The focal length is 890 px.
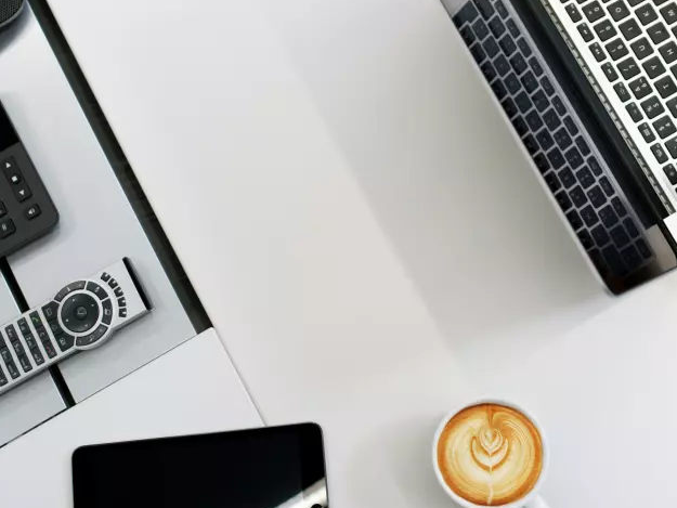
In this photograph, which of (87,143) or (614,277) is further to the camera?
(87,143)

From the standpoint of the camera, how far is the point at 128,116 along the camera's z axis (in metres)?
0.85

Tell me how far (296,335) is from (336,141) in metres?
0.18

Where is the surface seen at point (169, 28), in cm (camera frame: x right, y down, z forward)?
(-16, -22, 86)

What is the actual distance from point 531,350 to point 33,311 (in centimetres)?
45

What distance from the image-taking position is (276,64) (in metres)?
0.84

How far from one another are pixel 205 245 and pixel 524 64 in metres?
0.33

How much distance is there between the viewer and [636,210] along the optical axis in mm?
660

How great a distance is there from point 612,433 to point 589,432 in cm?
2

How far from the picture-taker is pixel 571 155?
0.70m

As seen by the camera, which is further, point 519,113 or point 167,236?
point 167,236

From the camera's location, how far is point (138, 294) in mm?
833

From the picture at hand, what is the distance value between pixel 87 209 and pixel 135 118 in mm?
98

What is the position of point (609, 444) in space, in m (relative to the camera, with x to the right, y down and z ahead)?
(0.23, 0.16, 0.76)

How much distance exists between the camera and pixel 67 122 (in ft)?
2.87

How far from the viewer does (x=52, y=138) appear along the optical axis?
0.87 metres

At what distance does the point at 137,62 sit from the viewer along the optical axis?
2.81 ft

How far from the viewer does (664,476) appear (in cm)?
75

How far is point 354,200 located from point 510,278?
0.16 metres

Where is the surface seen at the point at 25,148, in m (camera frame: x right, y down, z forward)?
(-0.29, -0.10, 0.87)

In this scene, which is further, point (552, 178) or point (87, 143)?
point (87, 143)
